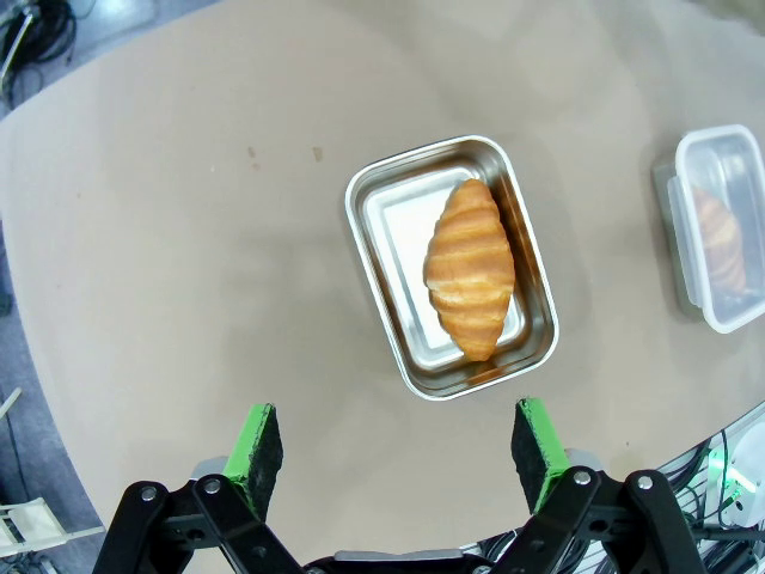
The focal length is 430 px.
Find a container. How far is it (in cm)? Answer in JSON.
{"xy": [397, 196], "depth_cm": 35.6}
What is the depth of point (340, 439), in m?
0.38
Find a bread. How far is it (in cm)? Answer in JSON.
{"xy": [469, 263], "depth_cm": 32.2}
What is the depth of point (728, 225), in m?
0.32
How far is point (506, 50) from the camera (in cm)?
34.4
